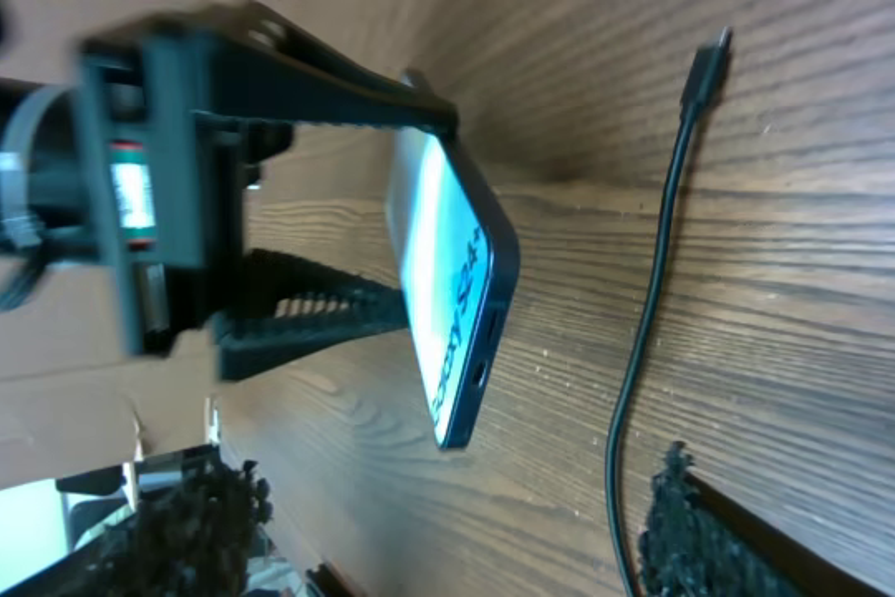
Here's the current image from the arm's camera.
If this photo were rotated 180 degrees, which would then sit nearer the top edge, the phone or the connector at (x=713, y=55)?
the phone
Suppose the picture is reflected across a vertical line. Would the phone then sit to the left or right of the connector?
right
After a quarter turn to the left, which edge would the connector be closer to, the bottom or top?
top
